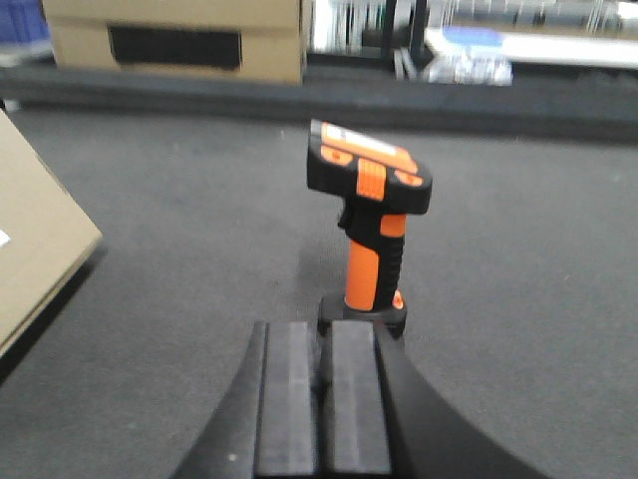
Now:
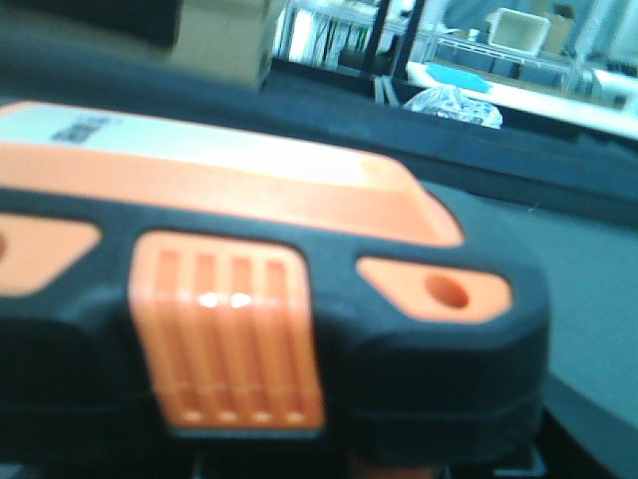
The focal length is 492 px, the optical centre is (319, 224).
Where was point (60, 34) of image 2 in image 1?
[163, 72]
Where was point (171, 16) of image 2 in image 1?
[236, 45]
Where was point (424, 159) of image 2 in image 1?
[433, 113]
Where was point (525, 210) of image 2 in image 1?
[517, 137]
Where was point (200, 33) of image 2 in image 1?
[257, 53]
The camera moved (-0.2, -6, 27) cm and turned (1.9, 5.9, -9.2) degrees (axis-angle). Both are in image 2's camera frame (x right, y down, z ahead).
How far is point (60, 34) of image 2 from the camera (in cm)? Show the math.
Match in image 1: (163, 72)
Lens distortion: small
With the camera's turn undone = (163, 72) rotated by (-1.9, -5.9, 9.2) degrees = (134, 57)
Parallax in x = 134 - 60 = 74 px
Pixels from centre = 134 - 319 = -185 px
Depth = (focal length * move right - pixels from centre * move ahead) / parallax = (492 * (-0.2) - (-185) * 27) / 74 = (-98.4 - (-4995)) / 74 = 4896.6 / 74 = 66.2 cm
